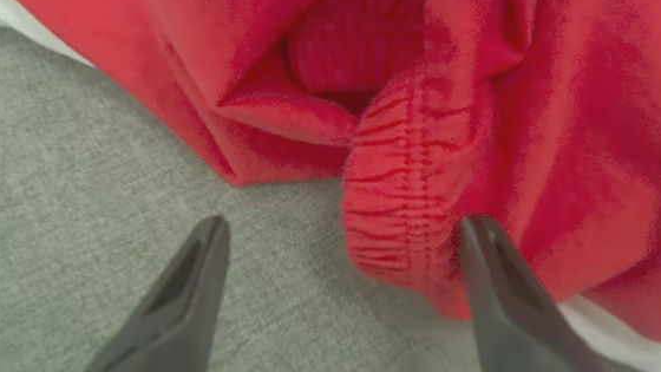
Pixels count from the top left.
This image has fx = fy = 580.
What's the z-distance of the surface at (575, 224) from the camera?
10.7 cm

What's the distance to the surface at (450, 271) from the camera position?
10.8 cm

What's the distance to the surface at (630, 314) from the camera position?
11.5 cm

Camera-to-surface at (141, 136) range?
14.6 cm

